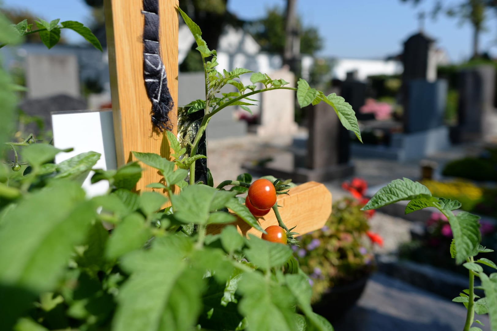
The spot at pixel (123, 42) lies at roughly 425 millimetres from the camera.
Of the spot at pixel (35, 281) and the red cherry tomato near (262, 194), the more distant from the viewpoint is the red cherry tomato near (262, 194).
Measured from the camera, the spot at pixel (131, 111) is 432 millimetres away.
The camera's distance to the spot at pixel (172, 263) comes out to 353 millimetres.
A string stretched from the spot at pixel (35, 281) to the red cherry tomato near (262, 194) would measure 197 millimetres.
